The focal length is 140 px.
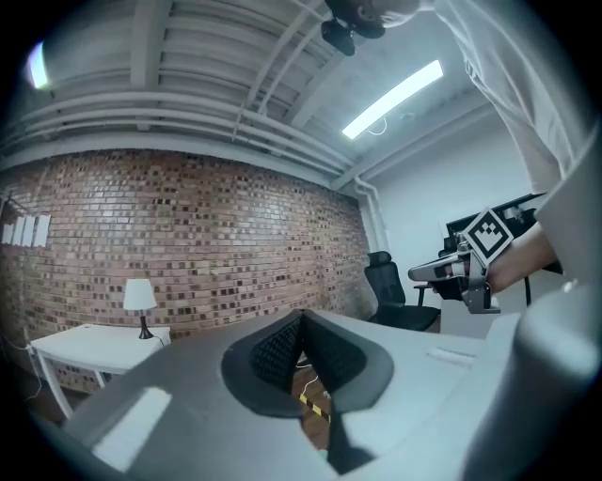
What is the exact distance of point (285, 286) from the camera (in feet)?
4.682

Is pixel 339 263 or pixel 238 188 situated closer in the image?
pixel 238 188

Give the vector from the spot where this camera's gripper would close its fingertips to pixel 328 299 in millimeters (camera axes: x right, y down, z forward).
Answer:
(337, 718, 1615)

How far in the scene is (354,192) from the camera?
2.740m

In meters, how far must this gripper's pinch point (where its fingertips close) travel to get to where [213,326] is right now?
1.292

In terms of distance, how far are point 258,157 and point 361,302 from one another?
2.635 m

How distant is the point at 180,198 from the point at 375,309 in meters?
3.260

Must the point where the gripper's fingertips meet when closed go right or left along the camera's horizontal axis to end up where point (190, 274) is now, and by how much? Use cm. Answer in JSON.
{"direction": "left", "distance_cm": 90.3}

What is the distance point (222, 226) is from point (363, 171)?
2089 mm

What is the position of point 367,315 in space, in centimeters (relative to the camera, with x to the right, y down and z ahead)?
(111.5, 129.6, 212.4)

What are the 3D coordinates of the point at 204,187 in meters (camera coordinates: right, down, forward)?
(-0.939, -0.504, 1.167)

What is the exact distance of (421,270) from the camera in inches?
8.28

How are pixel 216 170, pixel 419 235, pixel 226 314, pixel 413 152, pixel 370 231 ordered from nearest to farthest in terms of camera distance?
pixel 226 314, pixel 216 170, pixel 413 152, pixel 419 235, pixel 370 231

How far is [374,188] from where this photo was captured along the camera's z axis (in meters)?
2.256

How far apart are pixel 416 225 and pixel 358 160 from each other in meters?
1.623

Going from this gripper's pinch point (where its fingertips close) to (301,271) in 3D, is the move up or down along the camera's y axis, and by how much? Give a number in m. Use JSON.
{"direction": "down", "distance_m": 0.309}

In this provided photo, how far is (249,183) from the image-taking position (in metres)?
1.473

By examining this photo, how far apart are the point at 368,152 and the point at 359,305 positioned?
2747 mm

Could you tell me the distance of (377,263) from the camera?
1.591m

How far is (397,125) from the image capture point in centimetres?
163.2

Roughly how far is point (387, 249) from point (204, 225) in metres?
2.521

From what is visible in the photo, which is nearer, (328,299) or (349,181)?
(328,299)

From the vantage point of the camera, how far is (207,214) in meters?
1.140

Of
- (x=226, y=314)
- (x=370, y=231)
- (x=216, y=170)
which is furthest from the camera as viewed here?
(x=370, y=231)

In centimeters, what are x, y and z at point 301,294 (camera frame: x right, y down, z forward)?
(-0.5, 61.4, 151.4)

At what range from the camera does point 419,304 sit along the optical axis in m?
1.255

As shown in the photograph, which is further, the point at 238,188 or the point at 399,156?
the point at 399,156
